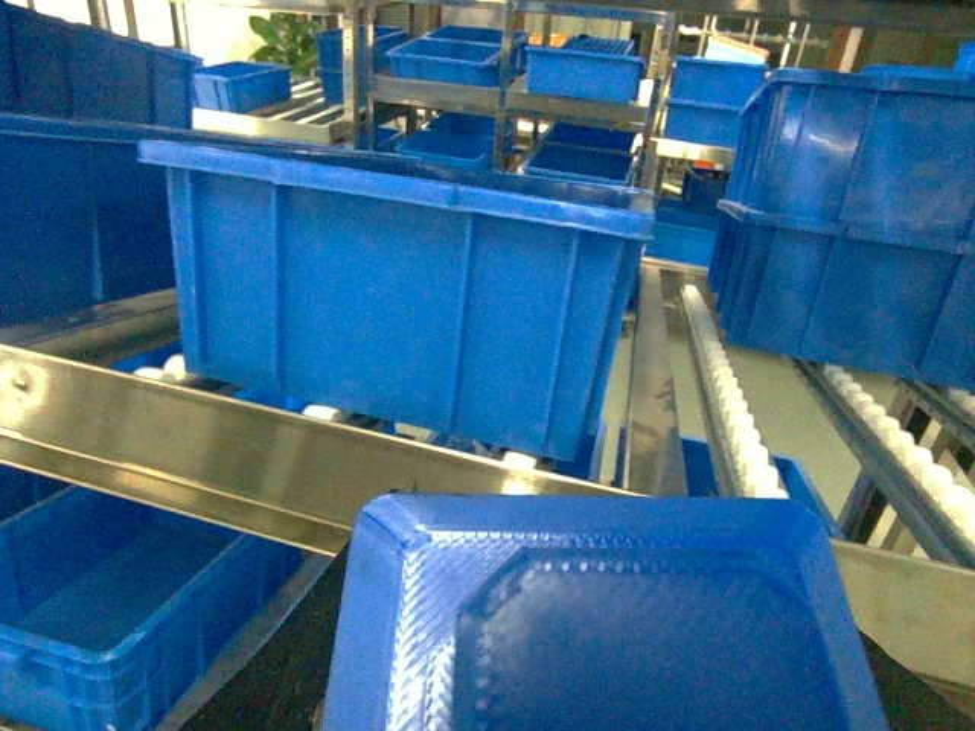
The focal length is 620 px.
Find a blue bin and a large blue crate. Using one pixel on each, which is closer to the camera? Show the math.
Blue bin: pixel (495, 609), depth ≈ 7.1 cm
Large blue crate: pixel (377, 285), depth ≈ 40.4 cm
Comparison: 7.1 < 40.4
Closer: blue bin
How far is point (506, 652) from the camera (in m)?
0.07
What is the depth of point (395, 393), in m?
0.43
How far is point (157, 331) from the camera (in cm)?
56.6
